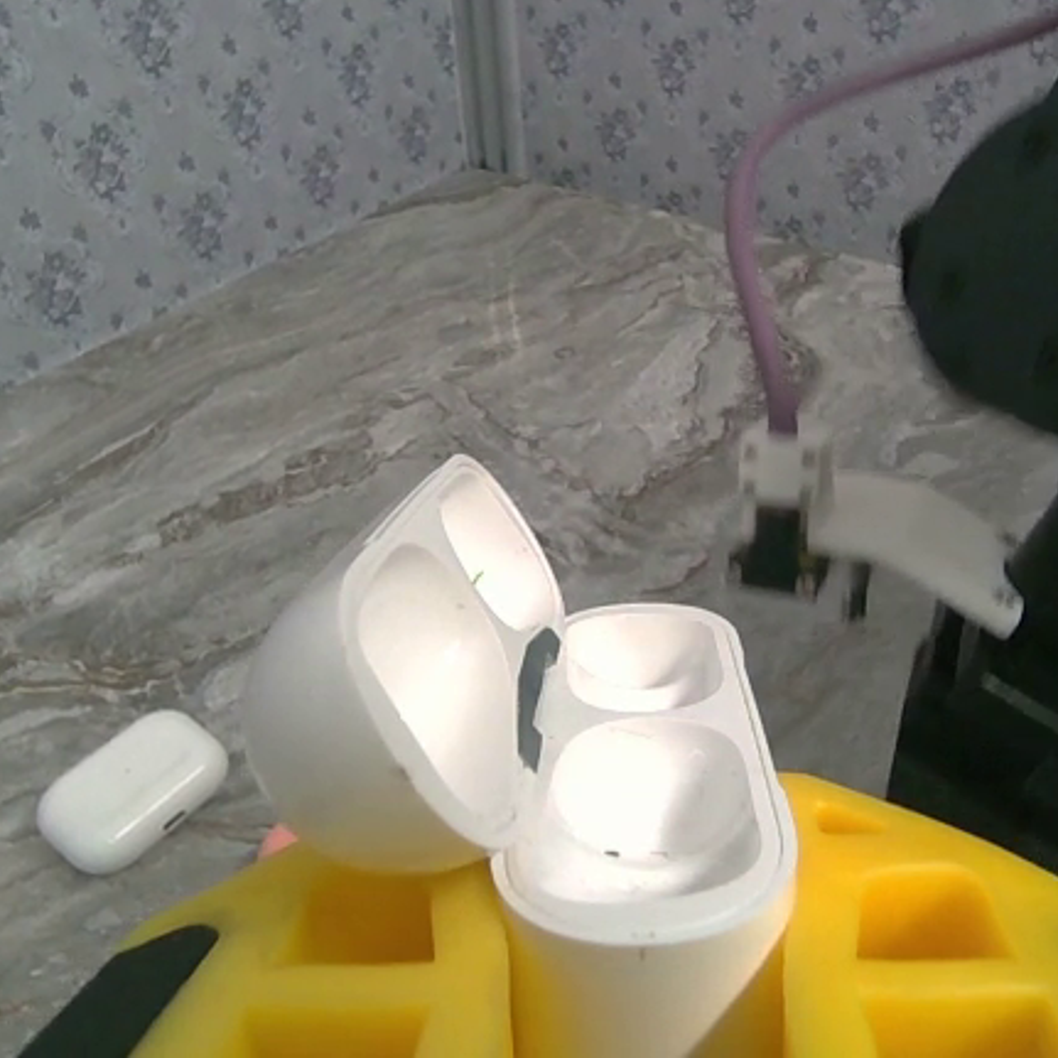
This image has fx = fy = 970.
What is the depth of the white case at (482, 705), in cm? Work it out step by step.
Physical span ≈ 3.8 cm
Endpoints: (321, 573), (773, 944)
Apparent span = √((773 - 321)² + (944 - 573)²) = 585 px
Depth = focal length × physical span / apparent span = 970 × 3.8 / 585 = 6.3 cm
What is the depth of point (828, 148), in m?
0.769
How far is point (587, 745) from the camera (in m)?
0.079
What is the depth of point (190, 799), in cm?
34.1
